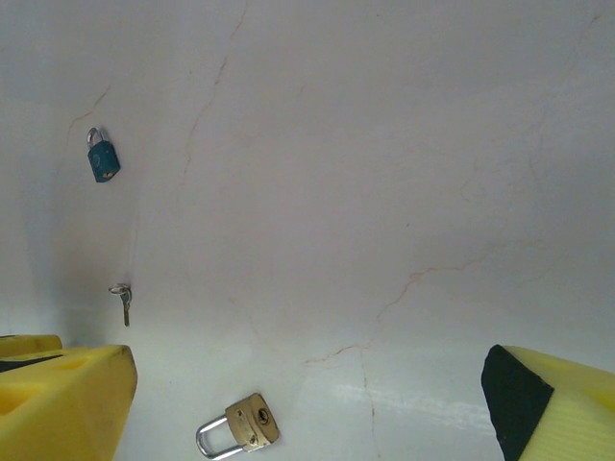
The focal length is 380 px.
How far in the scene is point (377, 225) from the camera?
0.600ft

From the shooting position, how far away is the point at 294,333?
21.6 centimetres

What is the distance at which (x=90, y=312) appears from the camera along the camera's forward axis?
0.340m

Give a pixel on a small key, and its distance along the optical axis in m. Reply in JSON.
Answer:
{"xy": [126, 300], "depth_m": 0.304}

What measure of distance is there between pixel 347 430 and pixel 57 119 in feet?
1.166

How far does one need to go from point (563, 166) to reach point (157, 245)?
25.0 centimetres

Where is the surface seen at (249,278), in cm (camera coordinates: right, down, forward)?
(-3.4, 2.9, 23.1)

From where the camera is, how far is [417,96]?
16.7cm

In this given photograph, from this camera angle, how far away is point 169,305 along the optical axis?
276 mm

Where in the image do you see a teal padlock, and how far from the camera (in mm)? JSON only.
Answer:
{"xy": [101, 160], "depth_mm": 291}

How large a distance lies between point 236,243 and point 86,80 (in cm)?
20.7

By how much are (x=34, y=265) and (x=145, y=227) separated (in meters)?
0.206

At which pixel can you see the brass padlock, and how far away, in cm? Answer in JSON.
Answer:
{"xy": [239, 425], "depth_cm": 23.0}

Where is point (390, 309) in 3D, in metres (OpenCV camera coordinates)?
(0.041, 0.038, 0.183)

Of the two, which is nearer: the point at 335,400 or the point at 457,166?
the point at 457,166

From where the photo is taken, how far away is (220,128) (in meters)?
0.233

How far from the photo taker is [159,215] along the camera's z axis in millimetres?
272

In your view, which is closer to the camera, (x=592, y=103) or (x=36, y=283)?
(x=592, y=103)

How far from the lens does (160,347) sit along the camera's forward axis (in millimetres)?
286

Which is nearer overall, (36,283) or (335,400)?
(335,400)
